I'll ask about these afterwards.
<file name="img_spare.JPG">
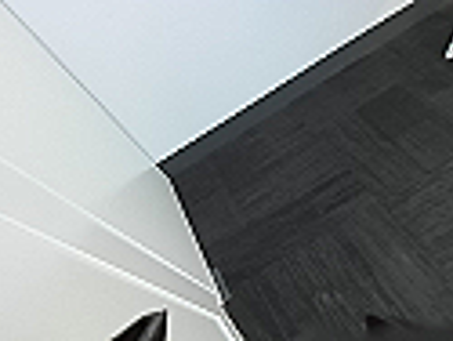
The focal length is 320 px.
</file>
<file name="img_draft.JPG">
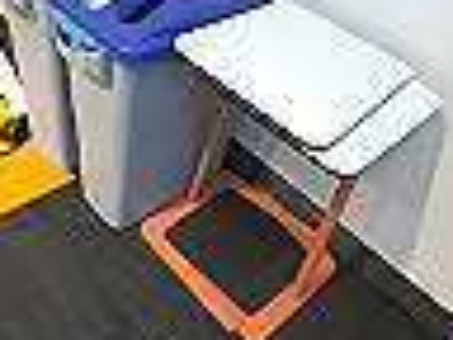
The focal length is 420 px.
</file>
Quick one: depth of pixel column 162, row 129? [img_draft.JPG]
104.0 cm
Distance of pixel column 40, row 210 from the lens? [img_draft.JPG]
123.2 cm
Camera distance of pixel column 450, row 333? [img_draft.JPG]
120.5 cm
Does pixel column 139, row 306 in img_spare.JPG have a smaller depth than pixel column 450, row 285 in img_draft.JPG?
yes
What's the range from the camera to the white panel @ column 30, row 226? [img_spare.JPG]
37.7 cm
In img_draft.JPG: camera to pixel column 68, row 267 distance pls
113.0 cm
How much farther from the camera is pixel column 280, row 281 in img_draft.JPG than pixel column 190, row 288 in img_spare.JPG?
49.4 cm
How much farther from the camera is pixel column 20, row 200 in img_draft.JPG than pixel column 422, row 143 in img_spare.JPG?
24.0 cm
